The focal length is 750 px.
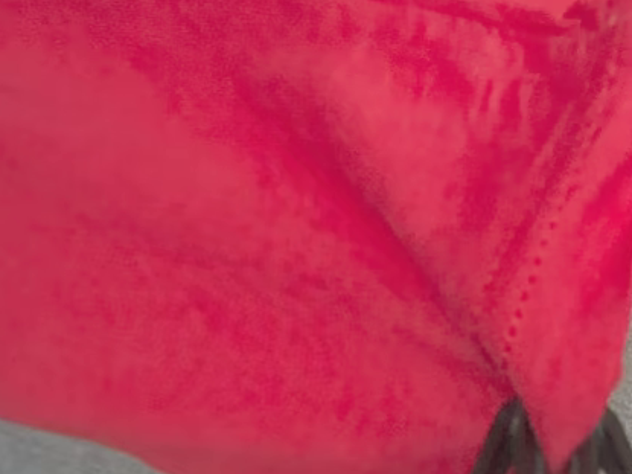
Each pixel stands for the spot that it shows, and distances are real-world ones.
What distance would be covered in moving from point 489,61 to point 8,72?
0.324 ft

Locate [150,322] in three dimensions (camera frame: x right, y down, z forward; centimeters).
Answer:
(-3.1, 1.7, 15.9)

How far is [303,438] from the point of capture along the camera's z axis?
0.144 metres

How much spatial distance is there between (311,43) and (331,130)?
0.018 m

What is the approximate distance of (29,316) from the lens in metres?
0.167

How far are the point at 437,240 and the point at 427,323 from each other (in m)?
0.019

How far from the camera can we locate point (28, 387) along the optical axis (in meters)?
0.165

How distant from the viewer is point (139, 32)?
169 millimetres

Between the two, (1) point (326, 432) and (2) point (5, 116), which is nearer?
(1) point (326, 432)

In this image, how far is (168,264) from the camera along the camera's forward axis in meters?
0.160

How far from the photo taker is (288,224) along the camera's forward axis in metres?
0.148

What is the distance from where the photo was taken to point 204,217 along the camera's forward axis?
6.09 inches

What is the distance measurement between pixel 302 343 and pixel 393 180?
0.037 m

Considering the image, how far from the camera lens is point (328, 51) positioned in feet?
0.484

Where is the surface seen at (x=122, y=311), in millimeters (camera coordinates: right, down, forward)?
(-37, 15, 161)

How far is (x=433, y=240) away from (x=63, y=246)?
0.080m

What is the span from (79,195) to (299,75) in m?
0.051

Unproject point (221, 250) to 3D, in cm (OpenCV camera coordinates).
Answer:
(-1.7, 0.3, 15.4)

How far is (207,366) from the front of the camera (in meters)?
0.153

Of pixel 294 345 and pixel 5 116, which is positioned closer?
pixel 294 345
